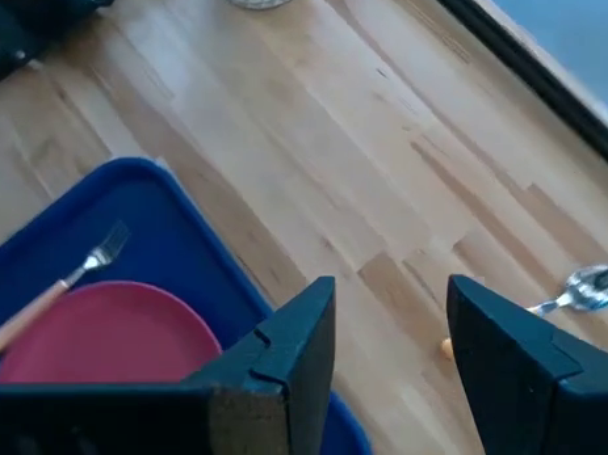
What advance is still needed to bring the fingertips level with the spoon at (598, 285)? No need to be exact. 27 centimeters.
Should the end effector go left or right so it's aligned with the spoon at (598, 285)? Right.
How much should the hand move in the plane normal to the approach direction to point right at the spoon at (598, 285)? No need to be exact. Right 23 centimeters, down 15 centimeters.
